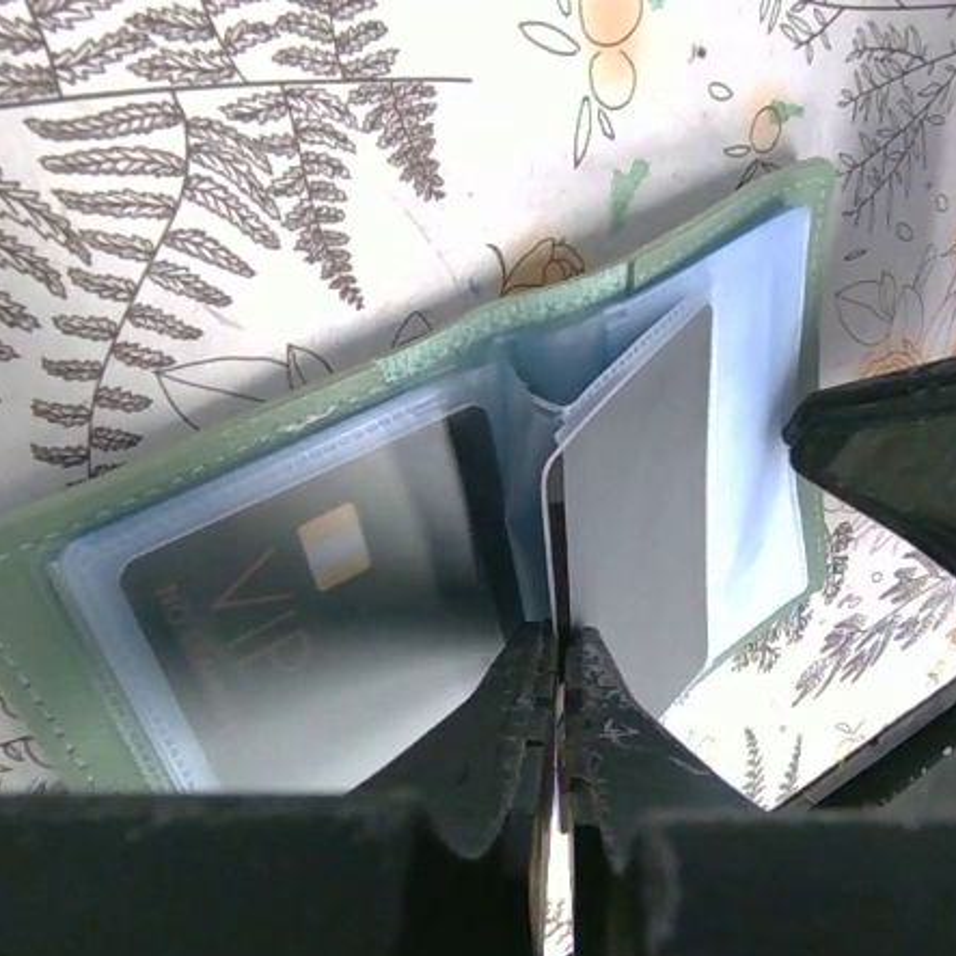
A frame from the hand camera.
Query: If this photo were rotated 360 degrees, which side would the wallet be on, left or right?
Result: left
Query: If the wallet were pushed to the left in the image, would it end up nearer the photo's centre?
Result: no
